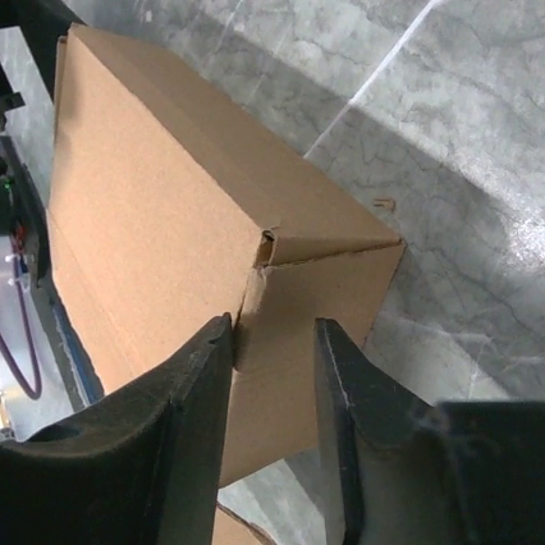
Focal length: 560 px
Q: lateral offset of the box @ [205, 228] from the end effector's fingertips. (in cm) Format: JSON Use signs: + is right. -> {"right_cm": -2.0}
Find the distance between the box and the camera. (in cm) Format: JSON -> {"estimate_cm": 15.8}
